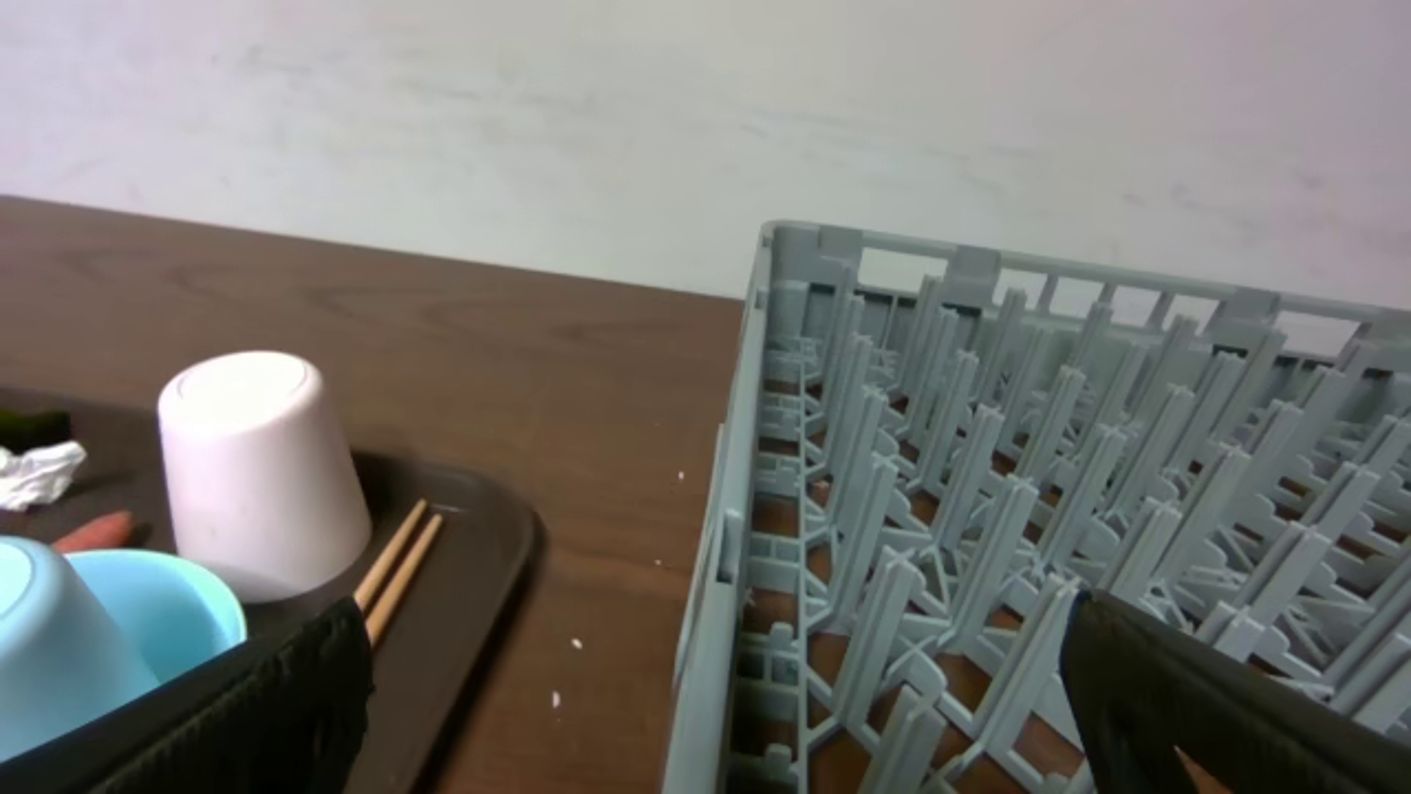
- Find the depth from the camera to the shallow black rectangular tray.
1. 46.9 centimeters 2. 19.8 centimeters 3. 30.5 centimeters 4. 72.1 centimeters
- 3
